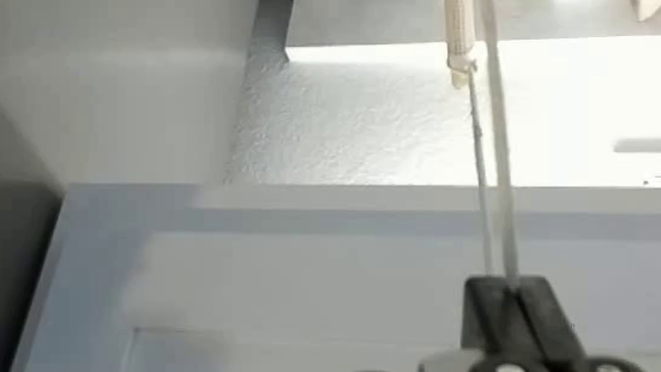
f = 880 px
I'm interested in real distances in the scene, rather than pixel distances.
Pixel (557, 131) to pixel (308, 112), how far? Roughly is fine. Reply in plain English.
The vector from pixel (557, 131) to pixel (308, 112) has a length of 25 cm.
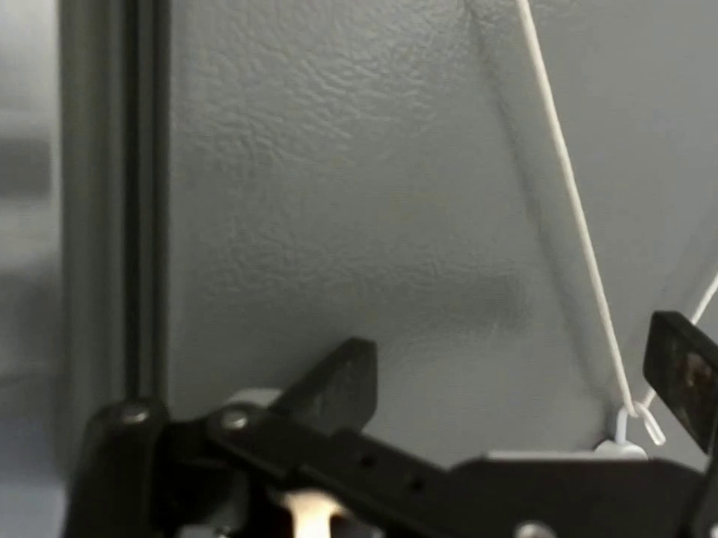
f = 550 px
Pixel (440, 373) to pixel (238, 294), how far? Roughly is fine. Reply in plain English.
The vector from pixel (440, 373) to pixel (238, 294) has a length of 7 cm.
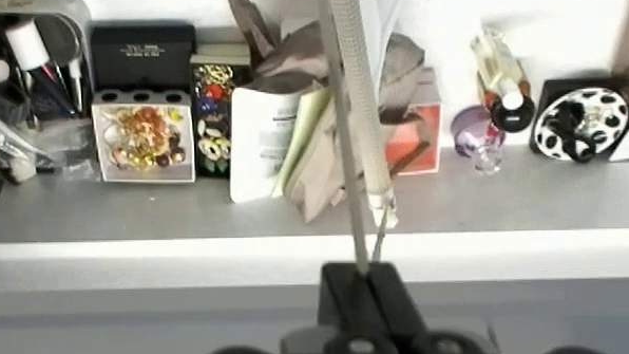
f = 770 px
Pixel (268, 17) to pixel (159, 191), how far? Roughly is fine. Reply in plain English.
The vector from pixel (268, 17) to pixel (159, 191) has a length of 23 cm.
